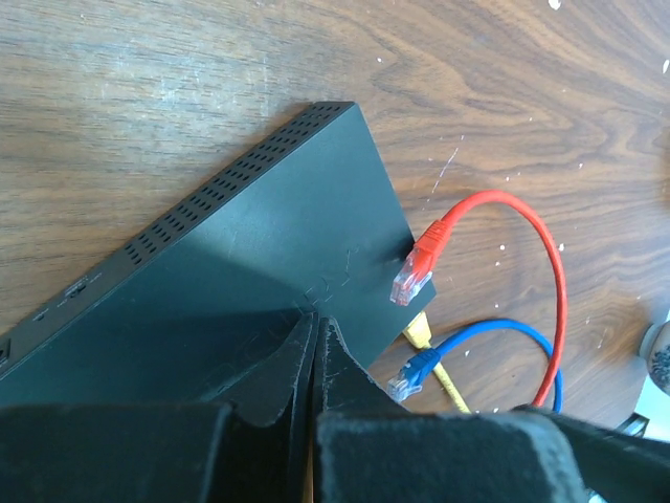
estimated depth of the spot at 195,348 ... 12.6 cm
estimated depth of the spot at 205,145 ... 13.6 cm
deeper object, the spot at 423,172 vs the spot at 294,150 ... The spot at 423,172
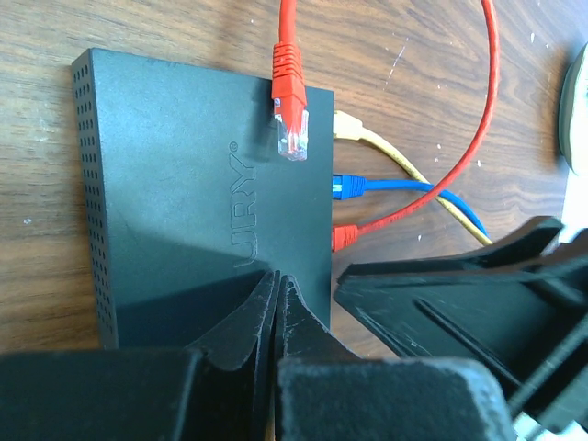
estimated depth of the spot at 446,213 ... 30.6 cm
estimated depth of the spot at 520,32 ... 36.6 cm
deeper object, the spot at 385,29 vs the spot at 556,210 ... The spot at 556,210
